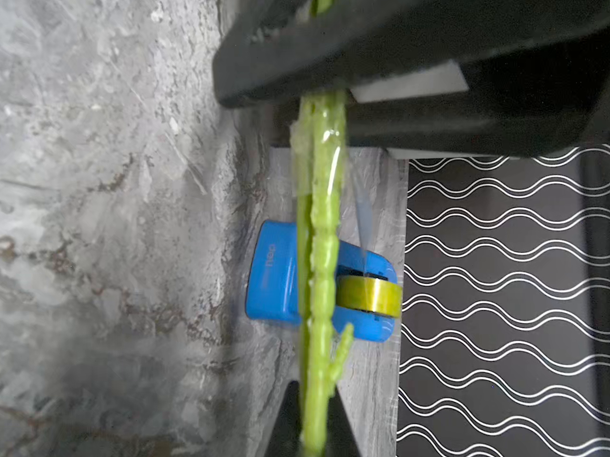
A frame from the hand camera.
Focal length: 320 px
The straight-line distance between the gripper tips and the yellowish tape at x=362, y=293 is 0.106 m.
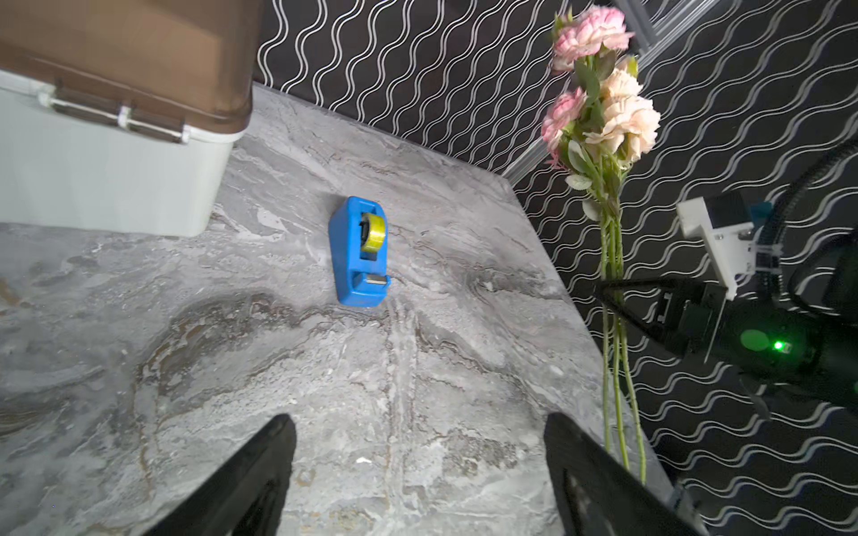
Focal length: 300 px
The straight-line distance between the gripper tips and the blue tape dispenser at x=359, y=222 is 0.265 m.
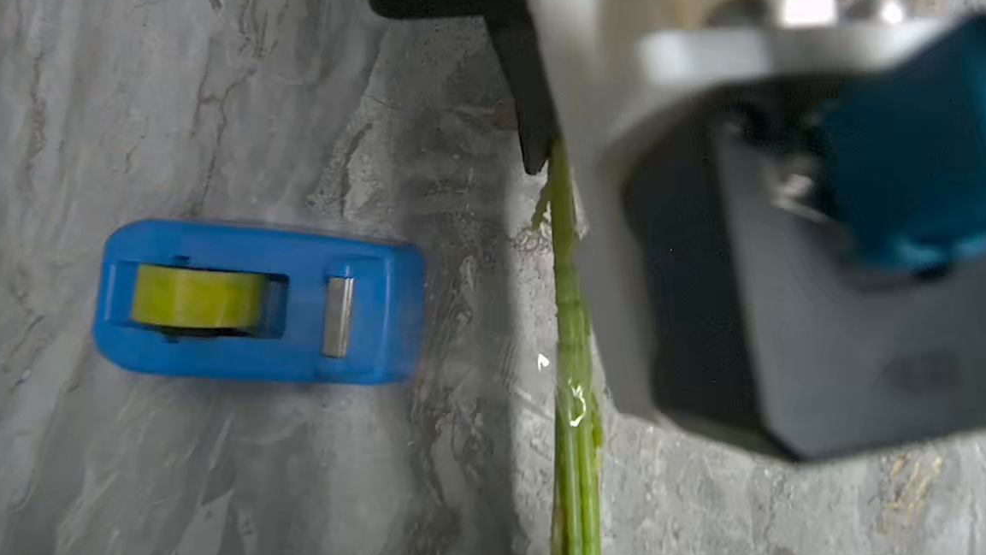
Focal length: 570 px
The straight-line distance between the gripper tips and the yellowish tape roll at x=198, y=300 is 0.144 m.
